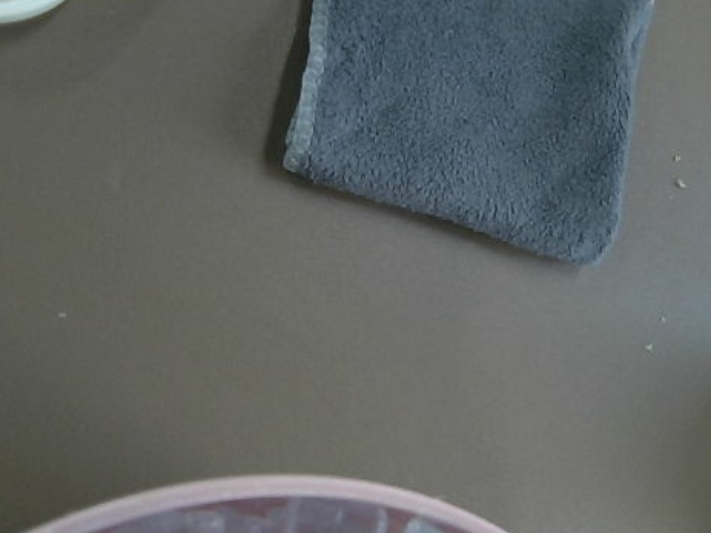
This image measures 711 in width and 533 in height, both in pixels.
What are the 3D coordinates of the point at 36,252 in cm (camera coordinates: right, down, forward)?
(-9.3, -0.4, 21.3)

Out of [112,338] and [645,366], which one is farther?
[645,366]

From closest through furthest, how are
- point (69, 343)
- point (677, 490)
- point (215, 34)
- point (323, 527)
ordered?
point (323, 527) → point (69, 343) → point (215, 34) → point (677, 490)

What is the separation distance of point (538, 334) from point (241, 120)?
0.13m

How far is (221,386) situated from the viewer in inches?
8.81

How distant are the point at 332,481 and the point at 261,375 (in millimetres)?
67

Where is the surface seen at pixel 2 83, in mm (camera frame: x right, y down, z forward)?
(-103, -53, 215)

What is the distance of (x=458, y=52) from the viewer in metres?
0.25

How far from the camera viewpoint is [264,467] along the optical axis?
225 millimetres

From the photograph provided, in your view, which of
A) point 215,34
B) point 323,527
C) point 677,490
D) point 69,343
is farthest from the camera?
point 677,490

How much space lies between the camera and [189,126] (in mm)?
229

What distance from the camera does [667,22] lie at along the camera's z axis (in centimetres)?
28.8

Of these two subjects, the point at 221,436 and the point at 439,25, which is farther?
the point at 439,25

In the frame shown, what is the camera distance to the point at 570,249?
25.1 cm

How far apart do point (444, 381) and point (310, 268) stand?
0.06 m

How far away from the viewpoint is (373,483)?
0.23 meters

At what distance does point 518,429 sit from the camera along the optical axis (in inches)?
9.91

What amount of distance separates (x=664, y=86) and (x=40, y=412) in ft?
0.84

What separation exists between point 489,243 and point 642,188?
72mm

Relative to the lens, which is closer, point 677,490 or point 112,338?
point 112,338

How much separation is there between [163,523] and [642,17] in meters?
0.24

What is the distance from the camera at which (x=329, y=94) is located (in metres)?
0.23

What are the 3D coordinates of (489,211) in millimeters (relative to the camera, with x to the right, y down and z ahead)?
(46, -19, 242)
